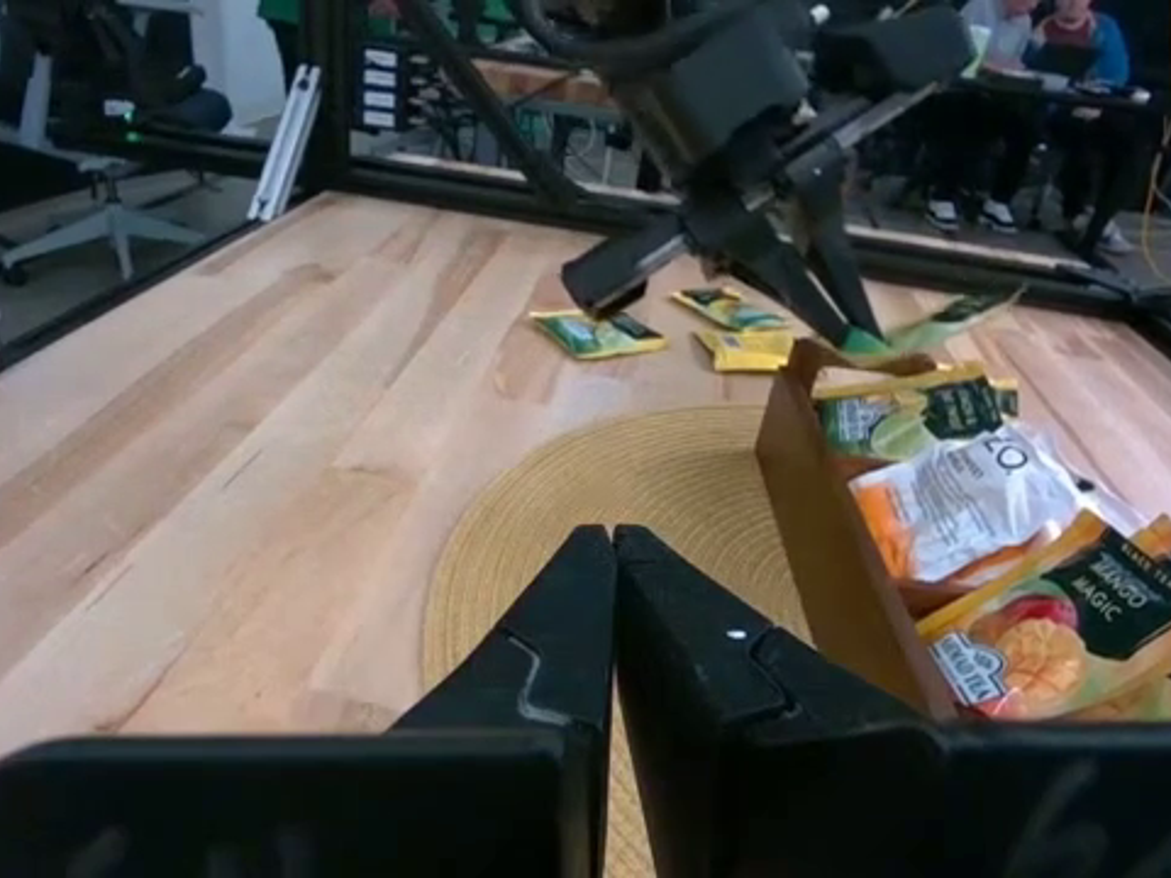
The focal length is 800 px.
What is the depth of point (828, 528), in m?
0.294
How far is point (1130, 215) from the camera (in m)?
3.478
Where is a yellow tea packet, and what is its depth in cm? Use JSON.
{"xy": [713, 303], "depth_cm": 58.8}
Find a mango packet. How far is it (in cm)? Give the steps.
Position in the image: (594, 340)
Opposite edges: (550, 335), (659, 335)
Size in pixels = 659 - 550 = 109 px
Real size ≈ 7.4 cm
Depth = focal length × real size / size in pixels = 800 × 7.4 / 109 = 54.3 cm
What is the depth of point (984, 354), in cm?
56.2
